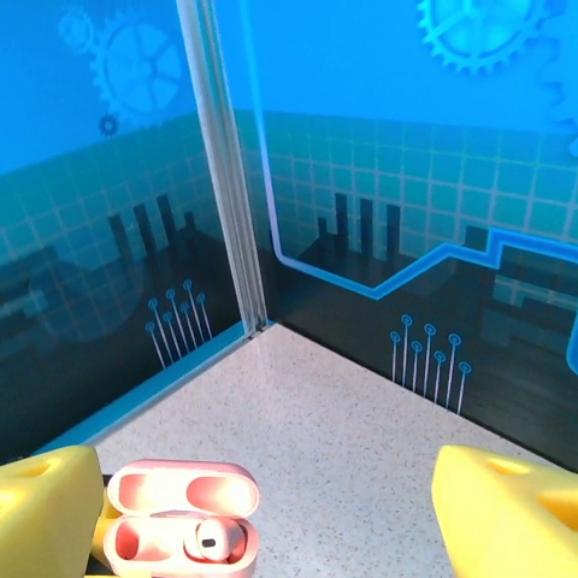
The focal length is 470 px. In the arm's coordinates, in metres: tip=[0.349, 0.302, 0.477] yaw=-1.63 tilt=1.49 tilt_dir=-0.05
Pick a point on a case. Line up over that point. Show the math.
Case: at (183, 530)
Spot straight below the gripper: below the picture
Error right in the picture ≈ -0.045 m
Error up in the picture ≈ 0.049 m
Picture right, in the arm's axes = (cos(yaw), sin(yaw)) = (cos(-1.63), sin(-1.63)) = (-0.059, -0.998)
Picture up, in the arm's axes = (-sin(yaw), cos(yaw)) = (0.998, -0.059)
Move = error right · picture right + error up · picture up = -0.045 · (-0.059, -0.998) + 0.049 · (0.998, -0.059) = (0.052, 0.042) m
Target = tip + move = (0.349, 0.302) + (0.052, 0.042) = (0.401, 0.344) m
Distance to move = √(0.052² + 0.042²) = 0.067 m
Lined up before the move (within 0.02 m)? 0.067 ≥ 0.02, so no
